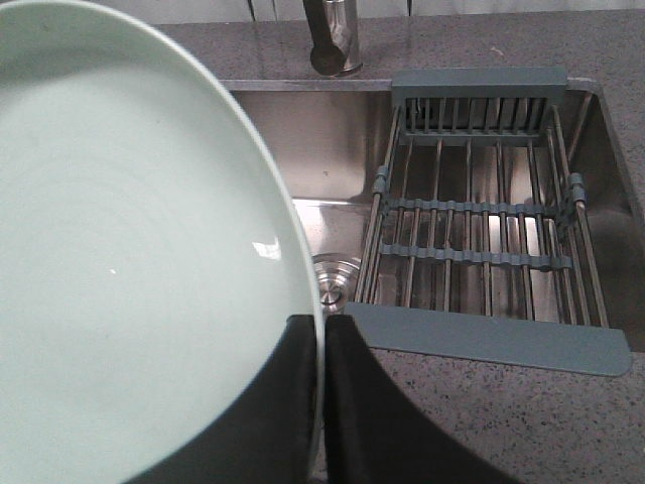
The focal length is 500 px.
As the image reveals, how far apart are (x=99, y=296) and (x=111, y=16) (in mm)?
85

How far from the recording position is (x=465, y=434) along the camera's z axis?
296 millimetres

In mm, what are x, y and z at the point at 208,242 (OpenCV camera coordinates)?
(-35, 6, 157)

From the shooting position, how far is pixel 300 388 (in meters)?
0.083

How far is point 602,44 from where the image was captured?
0.607 metres

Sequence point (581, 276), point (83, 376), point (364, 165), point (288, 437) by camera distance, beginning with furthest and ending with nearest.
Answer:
point (364, 165) > point (581, 276) > point (83, 376) > point (288, 437)

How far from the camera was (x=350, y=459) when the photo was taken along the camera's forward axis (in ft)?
0.209

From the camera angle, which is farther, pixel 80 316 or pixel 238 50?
pixel 238 50

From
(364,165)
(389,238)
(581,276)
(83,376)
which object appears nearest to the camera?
(83,376)

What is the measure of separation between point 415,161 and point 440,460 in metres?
0.626

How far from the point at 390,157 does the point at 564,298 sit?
0.759 ft

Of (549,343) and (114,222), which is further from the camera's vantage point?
(549,343)

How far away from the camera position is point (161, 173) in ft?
0.522

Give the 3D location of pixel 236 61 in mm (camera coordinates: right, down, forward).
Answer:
(-118, -232, 707)

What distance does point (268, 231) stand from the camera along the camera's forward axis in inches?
6.07

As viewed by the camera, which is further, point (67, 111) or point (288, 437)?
point (67, 111)

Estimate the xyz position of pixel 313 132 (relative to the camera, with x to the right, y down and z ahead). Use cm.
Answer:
(-0.8, -12.8, 69.2)

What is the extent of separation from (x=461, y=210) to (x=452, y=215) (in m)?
0.012

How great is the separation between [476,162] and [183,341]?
1.840ft

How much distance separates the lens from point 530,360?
32.3 centimetres

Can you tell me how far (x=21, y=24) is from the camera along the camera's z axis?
14.9 centimetres

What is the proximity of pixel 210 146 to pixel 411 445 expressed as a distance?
0.371 ft

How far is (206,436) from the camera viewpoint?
6.9cm
